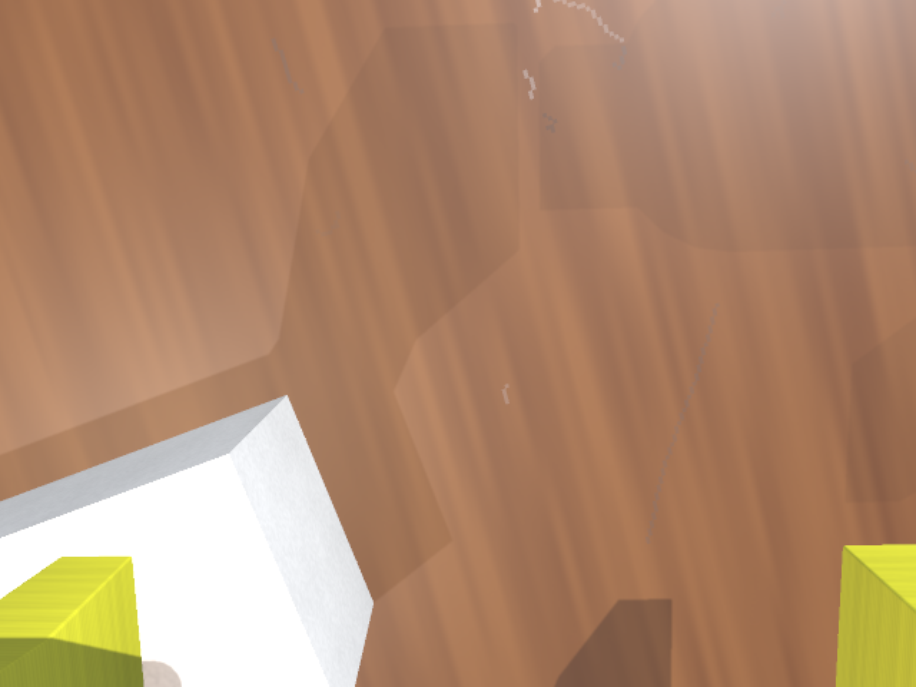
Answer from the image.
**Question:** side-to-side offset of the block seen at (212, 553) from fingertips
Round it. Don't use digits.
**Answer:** four centimetres to the left

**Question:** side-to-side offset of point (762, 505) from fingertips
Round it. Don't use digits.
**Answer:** five centimetres to the right

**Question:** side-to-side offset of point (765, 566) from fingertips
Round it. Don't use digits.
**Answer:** five centimetres to the right

